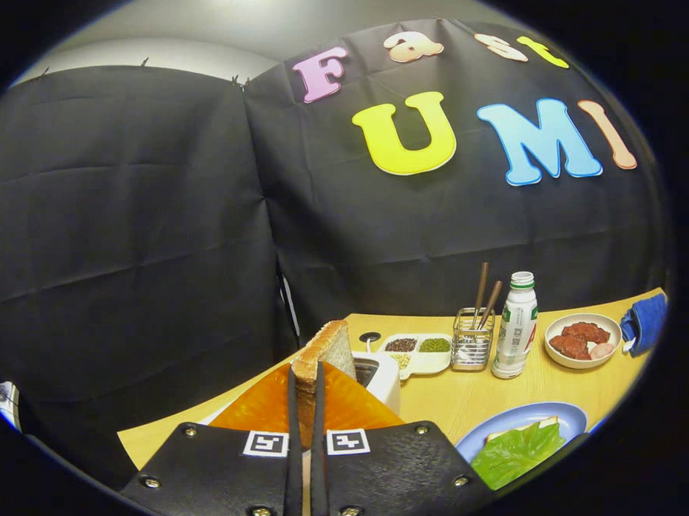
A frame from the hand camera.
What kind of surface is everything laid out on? Everything is laid out on a light wooden tabletop.
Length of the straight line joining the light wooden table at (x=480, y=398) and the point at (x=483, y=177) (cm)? Around 62.5 cm
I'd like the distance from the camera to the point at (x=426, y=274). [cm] Around 72.9 cm
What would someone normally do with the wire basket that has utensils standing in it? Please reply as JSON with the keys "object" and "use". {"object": "wire basket", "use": "holding utensils"}
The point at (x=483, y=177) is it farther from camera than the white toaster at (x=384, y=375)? Yes
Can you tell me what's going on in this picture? A gripper holds a slice of bread near a white appliance on a table set with food, in front of a black backdrop with colorful letters.
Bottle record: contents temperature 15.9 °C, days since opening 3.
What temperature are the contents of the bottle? 15.9 °C
